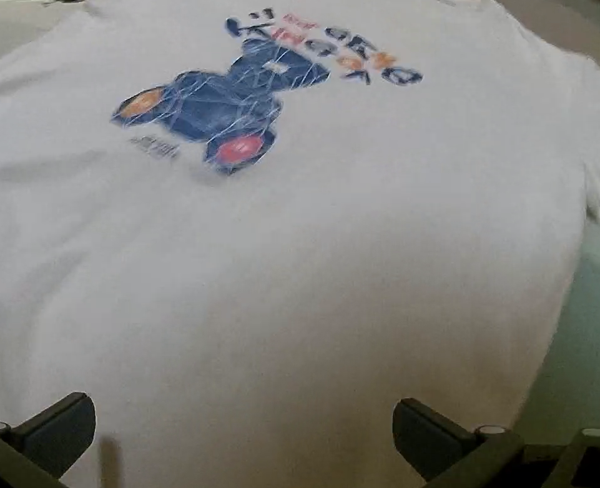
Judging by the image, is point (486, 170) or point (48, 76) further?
point (48, 76)

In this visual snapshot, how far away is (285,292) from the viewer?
0.604 feet

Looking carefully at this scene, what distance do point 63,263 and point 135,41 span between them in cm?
19.1

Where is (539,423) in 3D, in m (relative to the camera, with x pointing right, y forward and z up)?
(0.097, 0.158, -0.068)

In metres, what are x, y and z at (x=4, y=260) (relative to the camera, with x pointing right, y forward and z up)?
(-0.137, 0.186, -0.005)

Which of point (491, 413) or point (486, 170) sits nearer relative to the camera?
point (491, 413)

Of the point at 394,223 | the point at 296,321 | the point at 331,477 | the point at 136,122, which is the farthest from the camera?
the point at 136,122

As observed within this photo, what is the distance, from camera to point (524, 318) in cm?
18.2

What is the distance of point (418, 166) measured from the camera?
9.02 inches

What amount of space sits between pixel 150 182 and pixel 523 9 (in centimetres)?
39.3

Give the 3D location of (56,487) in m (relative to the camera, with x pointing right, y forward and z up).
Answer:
(-0.038, 0.060, -0.039)

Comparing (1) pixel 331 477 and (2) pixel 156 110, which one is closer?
(1) pixel 331 477

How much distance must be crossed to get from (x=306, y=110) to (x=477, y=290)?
0.132 m

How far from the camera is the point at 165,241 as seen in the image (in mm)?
196

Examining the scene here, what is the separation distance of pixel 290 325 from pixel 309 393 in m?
0.028

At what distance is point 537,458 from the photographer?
7.8cm

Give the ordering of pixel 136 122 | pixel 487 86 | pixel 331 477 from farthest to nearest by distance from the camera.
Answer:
1. pixel 487 86
2. pixel 136 122
3. pixel 331 477

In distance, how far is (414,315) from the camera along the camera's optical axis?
18.1 centimetres

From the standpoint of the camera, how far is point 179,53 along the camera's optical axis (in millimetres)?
285

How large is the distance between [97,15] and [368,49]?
219 millimetres

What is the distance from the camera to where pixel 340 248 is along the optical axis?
0.648ft

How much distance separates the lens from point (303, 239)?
0.655 feet

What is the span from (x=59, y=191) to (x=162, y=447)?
0.140m
